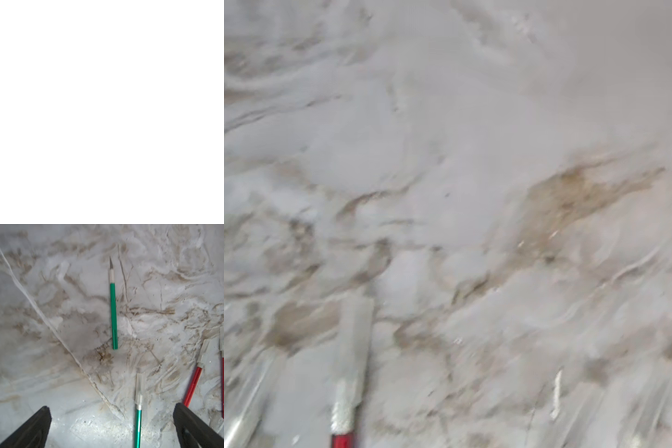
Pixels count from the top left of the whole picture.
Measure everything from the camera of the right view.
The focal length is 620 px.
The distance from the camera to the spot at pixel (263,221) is 30.5 cm.
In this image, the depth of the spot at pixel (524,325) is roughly 25.5 cm.
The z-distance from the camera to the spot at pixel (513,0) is 26.7 cm.
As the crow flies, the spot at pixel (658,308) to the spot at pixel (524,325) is 5.5 cm.
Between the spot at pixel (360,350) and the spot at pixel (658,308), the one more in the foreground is the spot at pixel (658,308).
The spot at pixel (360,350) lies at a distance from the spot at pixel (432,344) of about 2.7 cm.
